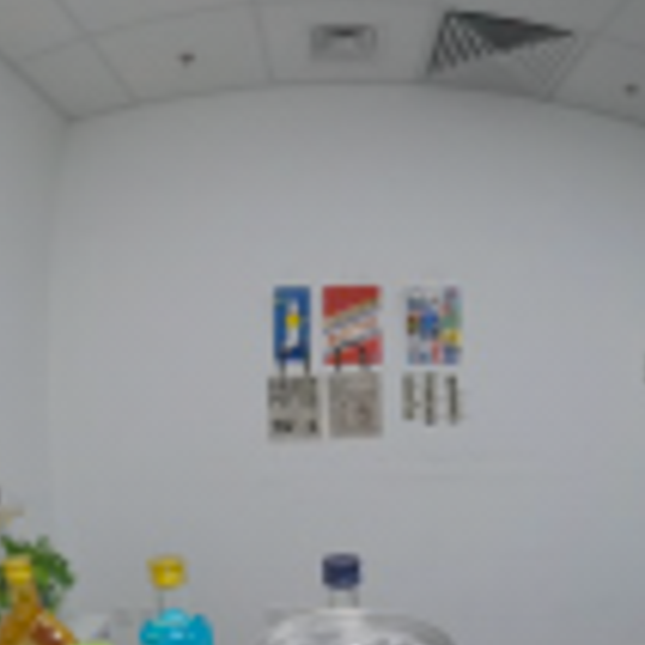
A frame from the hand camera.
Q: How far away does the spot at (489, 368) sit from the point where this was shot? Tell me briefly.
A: Around 1.93 m.
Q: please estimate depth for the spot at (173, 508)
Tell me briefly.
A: 1.88 m or so.
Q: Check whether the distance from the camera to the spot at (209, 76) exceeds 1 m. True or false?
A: True
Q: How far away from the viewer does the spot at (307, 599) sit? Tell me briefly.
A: Around 1.82 m.
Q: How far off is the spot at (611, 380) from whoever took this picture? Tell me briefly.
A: The spot at (611, 380) sits about 1.91 m away.
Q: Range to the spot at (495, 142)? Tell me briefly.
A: Estimated at 2.06 m.
